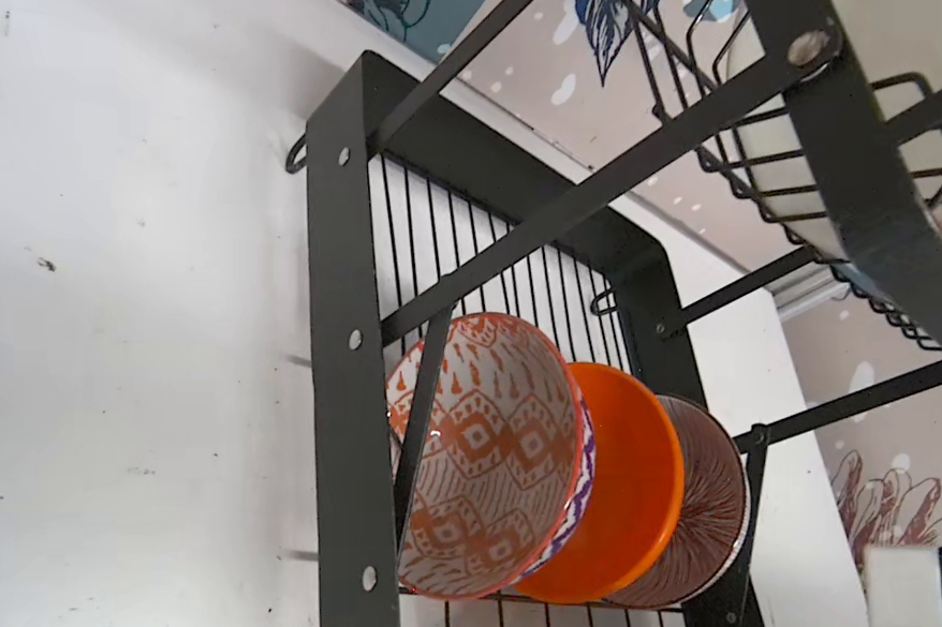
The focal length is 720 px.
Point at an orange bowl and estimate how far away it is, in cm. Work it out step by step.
Position in the image: (636, 499)
Edges: (585, 603), (638, 382)
Size in the image = √((638 − 585)² + (603 − 382)²) = 227 px
True size ≈ 10.2 cm
Depth = focal length × true size ÷ size in the image = 720 × 10.2 ÷ 227 = 32.4 cm
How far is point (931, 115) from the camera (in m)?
0.160
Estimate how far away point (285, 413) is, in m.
0.343
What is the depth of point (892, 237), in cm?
16.5
